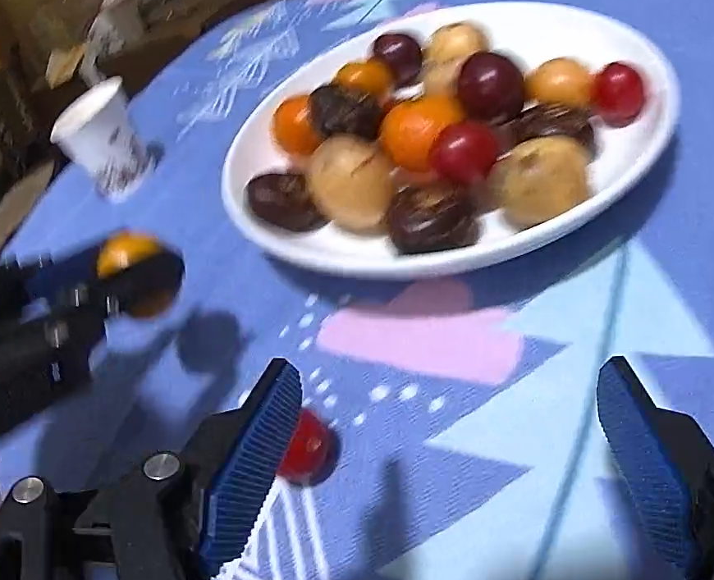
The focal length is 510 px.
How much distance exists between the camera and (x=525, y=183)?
18.8cm

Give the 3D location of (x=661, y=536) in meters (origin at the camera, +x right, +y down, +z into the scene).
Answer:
(0.051, 0.047, 0.071)

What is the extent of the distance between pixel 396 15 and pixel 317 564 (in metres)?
0.459

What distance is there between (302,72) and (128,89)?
1188 mm

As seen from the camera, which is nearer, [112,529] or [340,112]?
[112,529]

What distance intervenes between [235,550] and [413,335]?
14.1 centimetres

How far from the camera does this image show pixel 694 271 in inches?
6.91

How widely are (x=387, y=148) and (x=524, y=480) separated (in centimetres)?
16.8

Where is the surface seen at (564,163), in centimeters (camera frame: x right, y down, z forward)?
(8.2, -5.0, 18.4)

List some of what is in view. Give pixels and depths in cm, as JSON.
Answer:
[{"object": "cherry tomato", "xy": [305, 447], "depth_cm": 17.6}]

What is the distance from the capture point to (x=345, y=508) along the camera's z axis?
0.580 feet

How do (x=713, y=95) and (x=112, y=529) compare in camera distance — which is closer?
(x=112, y=529)

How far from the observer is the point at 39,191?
1529 millimetres

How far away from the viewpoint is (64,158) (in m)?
1.619

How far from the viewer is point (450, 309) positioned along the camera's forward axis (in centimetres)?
21.3

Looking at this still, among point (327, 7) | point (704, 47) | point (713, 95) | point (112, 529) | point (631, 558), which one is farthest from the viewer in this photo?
point (327, 7)

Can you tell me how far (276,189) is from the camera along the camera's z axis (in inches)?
9.75

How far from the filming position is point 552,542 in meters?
0.140
